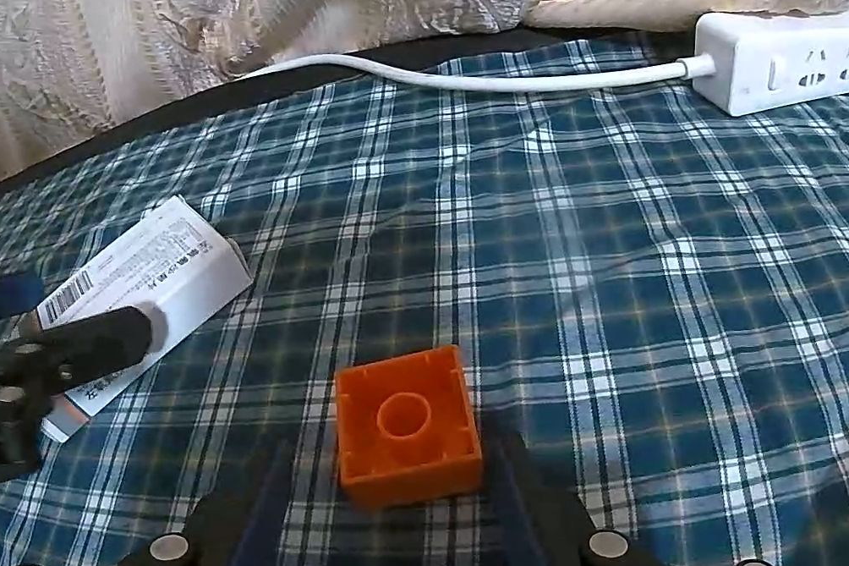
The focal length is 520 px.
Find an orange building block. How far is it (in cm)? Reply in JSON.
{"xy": [405, 416], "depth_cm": 12.2}
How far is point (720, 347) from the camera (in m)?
0.131
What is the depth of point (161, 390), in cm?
17.2
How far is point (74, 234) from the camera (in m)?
0.264
